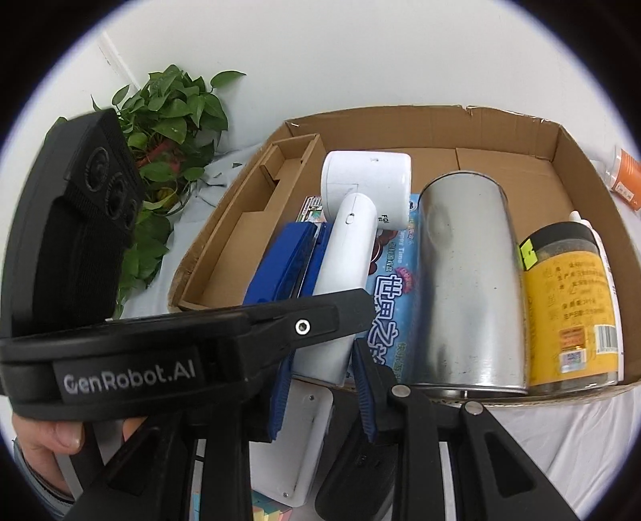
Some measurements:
Input: Of the blue case at pixel 289,260 and the white hair dryer at pixel 353,248, which one is farther from the camera?
Output: The blue case, by depth.
Input: What is the direct line distance between the blue case at pixel 289,260 and the metal can at pixel 465,281?
Output: 120 mm or so.
Input: How much is the distance from the picture box at pixel 392,296 to the plant at pixel 168,120?
Output: Around 507 mm, point to point.
Input: In the actual world, the open cardboard box at pixel 401,116 is how far from the white hair dryer at pixel 353,248?
Output: I get 302 mm.
